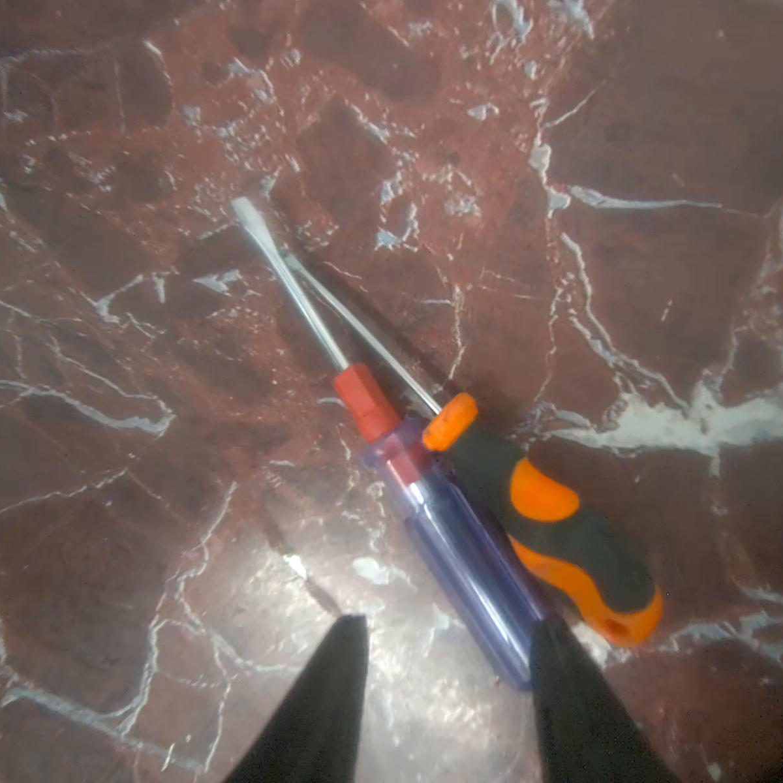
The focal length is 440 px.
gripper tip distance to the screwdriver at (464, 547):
0.033 m
